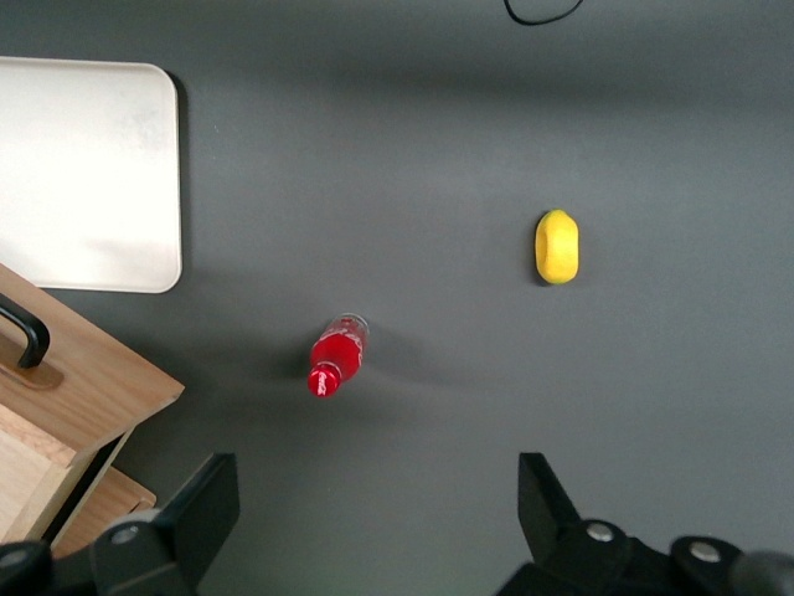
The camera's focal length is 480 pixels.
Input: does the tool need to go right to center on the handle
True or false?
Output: false
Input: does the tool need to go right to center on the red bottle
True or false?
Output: false
